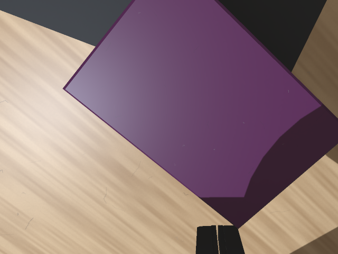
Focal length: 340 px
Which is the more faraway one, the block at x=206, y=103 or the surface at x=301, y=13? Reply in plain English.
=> Looks like the surface at x=301, y=13.
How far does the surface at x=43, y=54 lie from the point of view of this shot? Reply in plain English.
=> The surface at x=43, y=54 sits about 16.5 centimetres away.
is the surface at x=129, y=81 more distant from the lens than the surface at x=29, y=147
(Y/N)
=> N.
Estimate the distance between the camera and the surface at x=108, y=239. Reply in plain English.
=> The depth is 20.0 centimetres.
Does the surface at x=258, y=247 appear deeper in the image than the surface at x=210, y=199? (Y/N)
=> Y.
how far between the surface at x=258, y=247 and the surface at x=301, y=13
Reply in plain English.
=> Around 12.8 centimetres.
